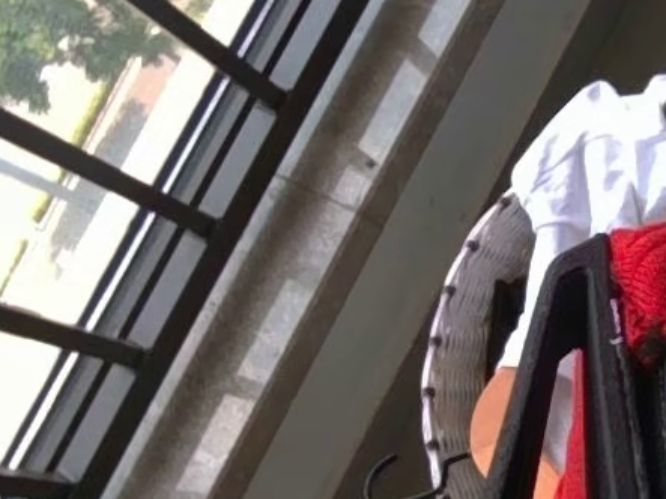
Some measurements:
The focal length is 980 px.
Going straight from the laundry basket at 465,358 to the spot at pixel 399,426 covers 13.4 inches.
The nearer to the camera, of the spot at pixel 484,110 and the laundry basket at 465,358, is the laundry basket at 465,358.
Measured in 3D, the distance from the spot at pixel 665,199 to the spot at pixel 484,110 is 14.7 inches.
Ranking the spot at pixel 14,493 and the spot at pixel 423,253 by depth, the farther comes out as the spot at pixel 423,253.
The camera is separated from the spot at pixel 665,199 by 25.7 inches.
The depth of the spot at pixel 77,421 is 36.5 inches.
The range from the camera to the spot at pixel 399,426 is 43.0 inches.
